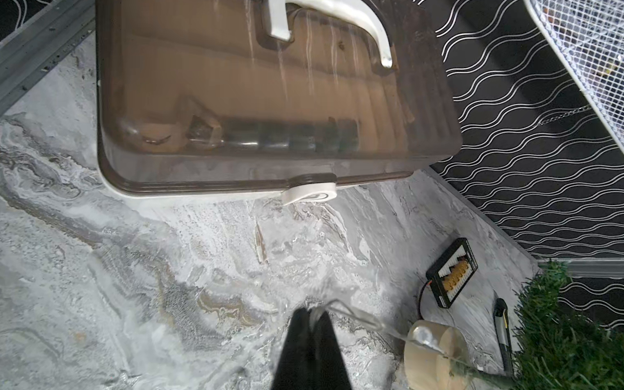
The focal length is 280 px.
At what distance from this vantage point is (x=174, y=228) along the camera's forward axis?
32.8 centimetres

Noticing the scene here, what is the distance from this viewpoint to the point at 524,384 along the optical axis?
302 mm

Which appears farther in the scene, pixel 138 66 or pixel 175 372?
pixel 175 372

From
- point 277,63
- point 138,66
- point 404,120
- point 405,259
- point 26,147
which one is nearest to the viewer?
point 138,66

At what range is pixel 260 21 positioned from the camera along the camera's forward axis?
180mm

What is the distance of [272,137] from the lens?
170 mm

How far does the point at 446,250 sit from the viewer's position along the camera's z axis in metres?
0.584

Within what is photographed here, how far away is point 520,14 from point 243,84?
405 millimetres

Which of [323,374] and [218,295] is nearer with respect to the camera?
[323,374]

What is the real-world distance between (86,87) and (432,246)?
1.979 ft

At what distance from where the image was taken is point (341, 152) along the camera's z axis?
0.657ft

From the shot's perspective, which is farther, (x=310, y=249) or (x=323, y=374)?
(x=310, y=249)

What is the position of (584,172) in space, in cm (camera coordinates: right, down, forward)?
(52.9, -4.2, 52.6)

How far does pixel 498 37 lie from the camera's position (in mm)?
380

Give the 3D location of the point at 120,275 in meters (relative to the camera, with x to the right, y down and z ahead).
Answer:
(-0.198, 0.077, 0.294)

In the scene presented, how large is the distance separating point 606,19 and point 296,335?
12.74 inches

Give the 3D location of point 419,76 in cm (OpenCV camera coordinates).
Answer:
(10.9, -11.4, 27.2)

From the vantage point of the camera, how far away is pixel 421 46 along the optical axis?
0.943 feet

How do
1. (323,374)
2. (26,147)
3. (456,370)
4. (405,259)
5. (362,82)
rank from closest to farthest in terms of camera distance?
(323,374) < (362,82) < (26,147) < (456,370) < (405,259)

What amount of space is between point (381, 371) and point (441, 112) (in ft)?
1.203

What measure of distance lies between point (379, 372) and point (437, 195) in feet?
1.170

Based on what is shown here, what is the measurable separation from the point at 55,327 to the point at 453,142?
16.32 inches

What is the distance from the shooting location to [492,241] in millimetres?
699
